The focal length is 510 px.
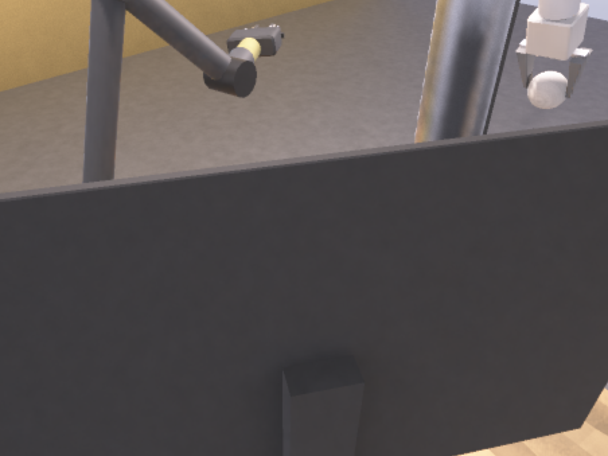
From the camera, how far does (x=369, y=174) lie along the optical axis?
298mm

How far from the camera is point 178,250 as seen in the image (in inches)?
11.61

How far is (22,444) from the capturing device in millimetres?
362

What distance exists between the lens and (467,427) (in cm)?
51.1

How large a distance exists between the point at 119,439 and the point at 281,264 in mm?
200

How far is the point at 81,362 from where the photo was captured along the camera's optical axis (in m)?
0.329

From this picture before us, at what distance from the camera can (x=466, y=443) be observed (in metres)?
0.530

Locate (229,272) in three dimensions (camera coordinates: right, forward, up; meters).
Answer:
(-0.047, 0.315, -0.028)

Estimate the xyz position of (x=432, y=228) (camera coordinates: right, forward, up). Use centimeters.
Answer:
(8.3, 33.8, 0.0)

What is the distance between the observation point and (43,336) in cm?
30.7

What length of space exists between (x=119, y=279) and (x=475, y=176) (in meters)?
0.225

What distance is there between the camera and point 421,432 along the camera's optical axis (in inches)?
19.50

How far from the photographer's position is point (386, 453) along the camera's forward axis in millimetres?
504

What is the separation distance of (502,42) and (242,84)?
478 millimetres

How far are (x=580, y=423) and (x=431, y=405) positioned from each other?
0.672ft

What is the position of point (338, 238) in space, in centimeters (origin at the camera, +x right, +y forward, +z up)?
(2.1, 32.2, -0.7)
